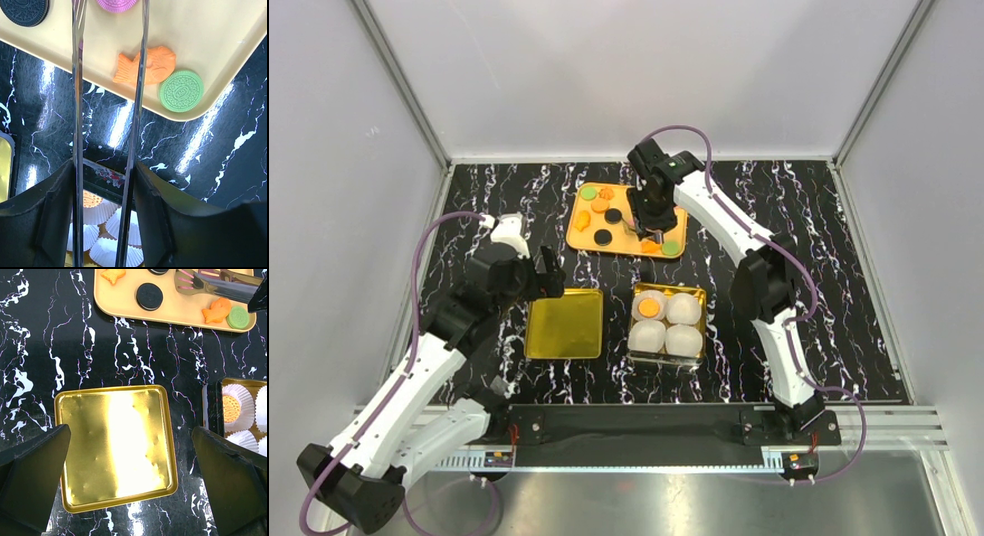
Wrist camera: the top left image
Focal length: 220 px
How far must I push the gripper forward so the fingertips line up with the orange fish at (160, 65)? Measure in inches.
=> 4.0 in.
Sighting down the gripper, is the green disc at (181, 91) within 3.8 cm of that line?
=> No.
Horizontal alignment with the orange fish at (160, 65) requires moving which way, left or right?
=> Right.
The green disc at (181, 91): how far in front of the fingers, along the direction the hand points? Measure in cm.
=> 9.8 cm.
